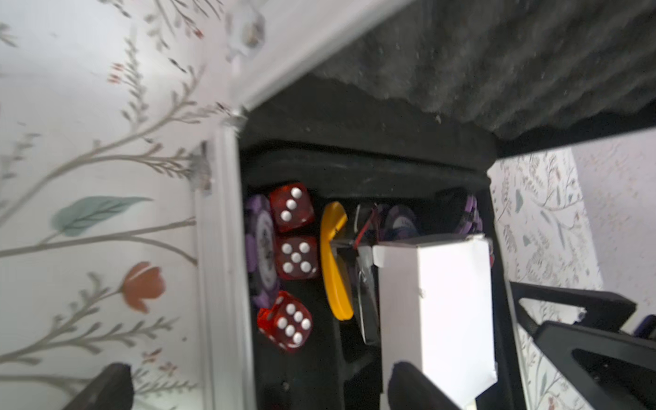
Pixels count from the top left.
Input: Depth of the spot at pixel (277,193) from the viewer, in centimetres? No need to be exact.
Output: 13
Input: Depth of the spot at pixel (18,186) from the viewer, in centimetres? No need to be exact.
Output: 8
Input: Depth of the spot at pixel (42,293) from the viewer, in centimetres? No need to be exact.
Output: 8
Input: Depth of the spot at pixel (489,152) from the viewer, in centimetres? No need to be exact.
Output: 22
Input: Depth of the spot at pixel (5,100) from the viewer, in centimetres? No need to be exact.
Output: 8
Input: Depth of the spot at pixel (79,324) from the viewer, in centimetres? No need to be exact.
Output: 9
